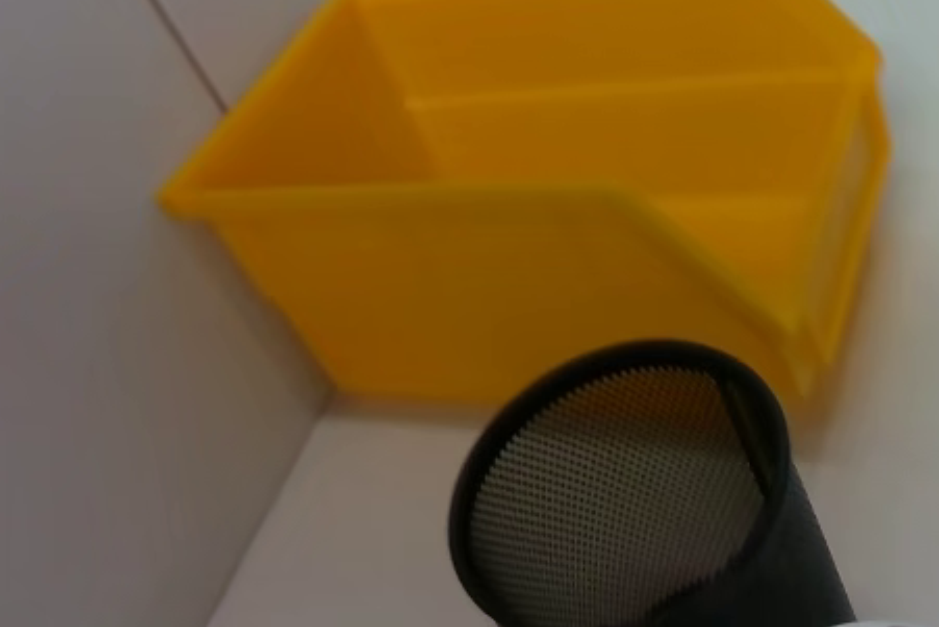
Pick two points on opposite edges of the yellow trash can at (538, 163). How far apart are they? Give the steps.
Physical span: about 24.3 cm
Opposite edges: (196, 150), (884, 177)
Span in pixels = sqrt((884 - 196)^2 + (177 - 150)^2) = 689 px
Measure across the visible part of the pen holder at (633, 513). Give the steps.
Physical span: about 8.2 cm
Opposite edges: (457, 484), (802, 484)
Span in pixels = 802 - 457 = 345 px
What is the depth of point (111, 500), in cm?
40.6
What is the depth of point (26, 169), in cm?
38.8
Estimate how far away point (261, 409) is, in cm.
47.2
